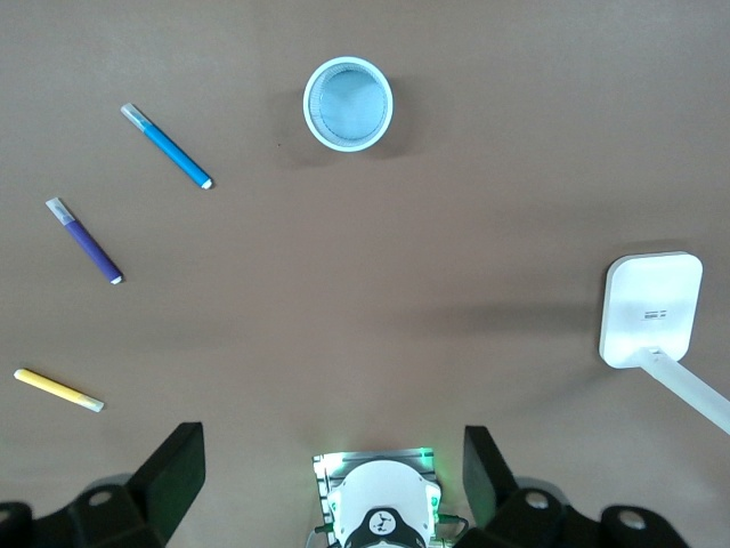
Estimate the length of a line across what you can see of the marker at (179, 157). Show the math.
Physical size: about 13.8 cm
Edges: (124, 105), (210, 186)
Size in pixels = sqrt((210 - 124)^2 + (186 - 105)^2) = 118 px
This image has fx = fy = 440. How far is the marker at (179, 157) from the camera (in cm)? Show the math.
Depth = focal length * physical size / size in pixels = 440 * 13.8 / 118 = 51.5 cm
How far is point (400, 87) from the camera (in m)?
0.523
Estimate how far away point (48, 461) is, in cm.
73.1
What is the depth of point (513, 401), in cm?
67.2
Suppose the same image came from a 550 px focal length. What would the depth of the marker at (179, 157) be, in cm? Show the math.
Depth = focal length * physical size / size in pixels = 550 * 13.8 / 118 = 64.3 cm
